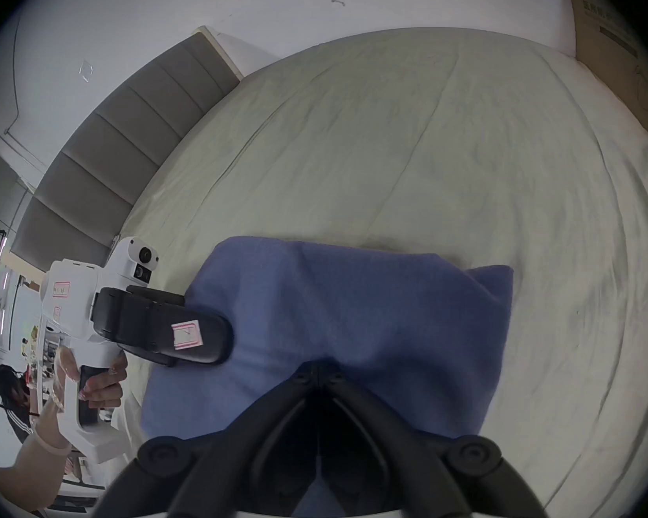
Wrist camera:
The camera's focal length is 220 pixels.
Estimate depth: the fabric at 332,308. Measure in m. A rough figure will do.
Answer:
0.12 metres
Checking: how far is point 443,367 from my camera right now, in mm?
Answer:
90 millimetres
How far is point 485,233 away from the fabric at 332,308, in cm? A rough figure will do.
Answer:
11 centimetres
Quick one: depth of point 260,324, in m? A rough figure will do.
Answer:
0.13 metres
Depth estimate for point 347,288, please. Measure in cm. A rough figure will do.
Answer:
13 centimetres
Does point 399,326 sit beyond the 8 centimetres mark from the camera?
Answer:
yes
